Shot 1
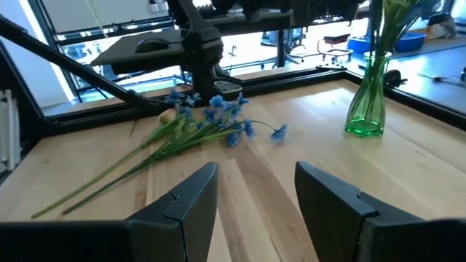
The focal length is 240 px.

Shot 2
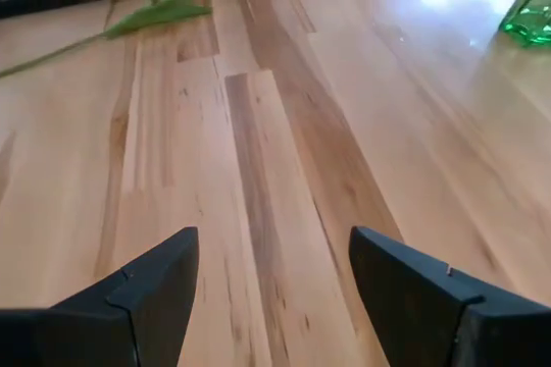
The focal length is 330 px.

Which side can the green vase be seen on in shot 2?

right

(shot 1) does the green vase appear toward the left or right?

right

